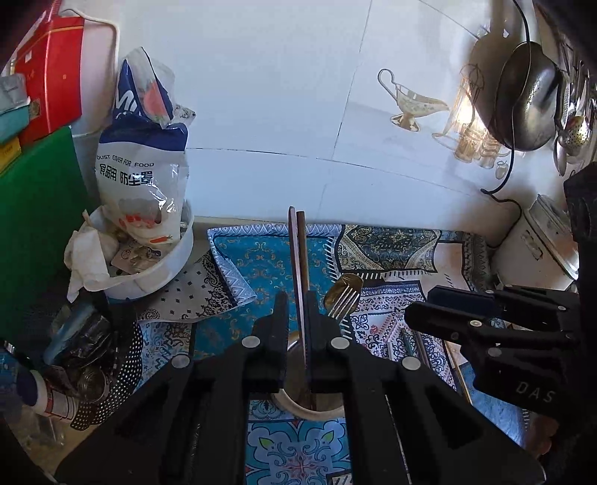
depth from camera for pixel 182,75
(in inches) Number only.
8.5
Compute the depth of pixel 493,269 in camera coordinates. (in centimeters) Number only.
44.9
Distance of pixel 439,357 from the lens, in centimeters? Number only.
29.6
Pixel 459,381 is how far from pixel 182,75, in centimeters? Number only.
62.6
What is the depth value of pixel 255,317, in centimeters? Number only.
31.2
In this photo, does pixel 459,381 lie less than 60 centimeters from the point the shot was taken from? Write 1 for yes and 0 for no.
1
